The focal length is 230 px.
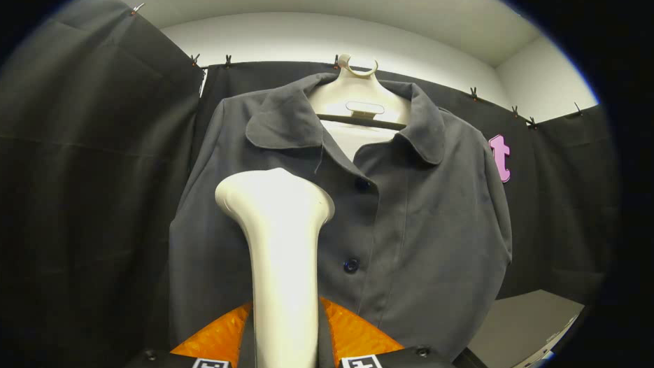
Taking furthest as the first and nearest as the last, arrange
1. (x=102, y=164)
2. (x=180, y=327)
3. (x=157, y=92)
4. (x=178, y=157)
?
(x=178, y=157)
(x=157, y=92)
(x=102, y=164)
(x=180, y=327)

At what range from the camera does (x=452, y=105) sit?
3.591ft

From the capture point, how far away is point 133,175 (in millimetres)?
569

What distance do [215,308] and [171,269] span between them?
71mm

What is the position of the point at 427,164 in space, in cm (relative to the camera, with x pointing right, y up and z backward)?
(12.2, 2.9, -26.1)

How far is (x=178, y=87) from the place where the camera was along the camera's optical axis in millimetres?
828

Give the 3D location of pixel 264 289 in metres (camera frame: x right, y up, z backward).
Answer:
(-0.031, -0.063, -0.105)

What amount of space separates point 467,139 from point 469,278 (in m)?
0.222

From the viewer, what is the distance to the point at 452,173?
0.268 meters

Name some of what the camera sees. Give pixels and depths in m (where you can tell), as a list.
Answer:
- dark grey collared button-up shirt (422, 227): 0.245 m
- cream-white plastic garment steamer (282, 282): 0.106 m
- pale hanger (359, 97)

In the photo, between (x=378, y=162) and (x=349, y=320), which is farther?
(x=378, y=162)

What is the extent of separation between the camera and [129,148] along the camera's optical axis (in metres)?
0.548

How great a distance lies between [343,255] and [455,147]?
224 mm

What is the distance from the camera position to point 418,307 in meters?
0.221

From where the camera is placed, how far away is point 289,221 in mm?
130

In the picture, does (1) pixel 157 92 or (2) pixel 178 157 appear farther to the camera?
(2) pixel 178 157

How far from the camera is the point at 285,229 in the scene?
0.413 feet

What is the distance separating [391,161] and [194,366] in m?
0.266
